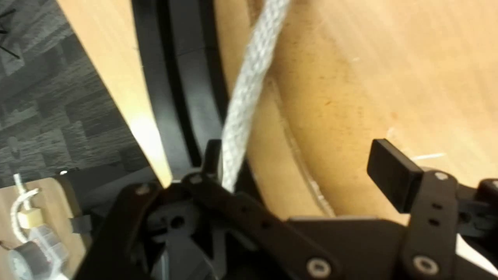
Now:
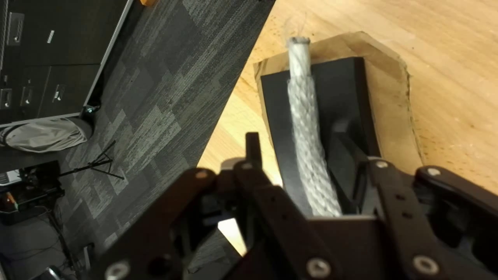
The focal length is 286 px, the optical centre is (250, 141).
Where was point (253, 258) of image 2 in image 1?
on the gripper
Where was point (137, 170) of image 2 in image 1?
[38, 52]
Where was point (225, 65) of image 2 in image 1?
out of view
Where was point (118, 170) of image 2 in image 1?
[12, 46]
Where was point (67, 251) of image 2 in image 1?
out of view
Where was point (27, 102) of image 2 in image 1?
out of view
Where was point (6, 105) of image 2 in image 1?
out of view
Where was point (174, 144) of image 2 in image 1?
hidden
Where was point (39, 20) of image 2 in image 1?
out of view
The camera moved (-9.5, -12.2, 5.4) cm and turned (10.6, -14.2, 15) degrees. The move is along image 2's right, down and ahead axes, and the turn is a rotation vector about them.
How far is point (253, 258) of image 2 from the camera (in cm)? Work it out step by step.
In image 1: it moves with the camera, so can't triangulate
Depth by eye ≈ 7.8 cm
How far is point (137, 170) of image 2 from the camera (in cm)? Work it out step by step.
In image 1: (38, 52)
Lens distortion: small
Without the rotation = (38, 52) rotated by (-10.6, 14.2, -15) degrees = (129, 155)
Shift in y = 155 − 170 = -15 px
Pixels from centre = 155 − 141 = 14 px
Depth = (focal length × move down − pixels from centre × move ahead) ÷ shift = (286 × (-12.2) − 14 × 5.4) ÷ (-15) = (-3489.2 − 75.6) ÷ (-15) = -3564.8 ÷ (-15) = 237.7 cm
